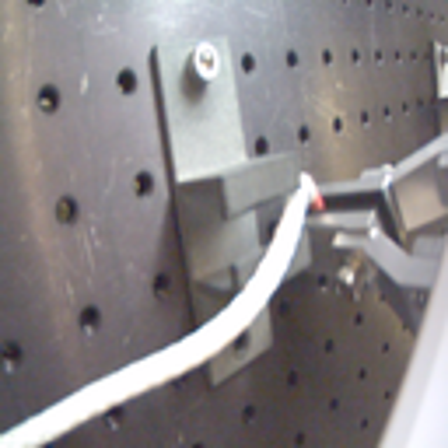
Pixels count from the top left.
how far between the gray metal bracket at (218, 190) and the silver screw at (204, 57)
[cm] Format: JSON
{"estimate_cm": 4}
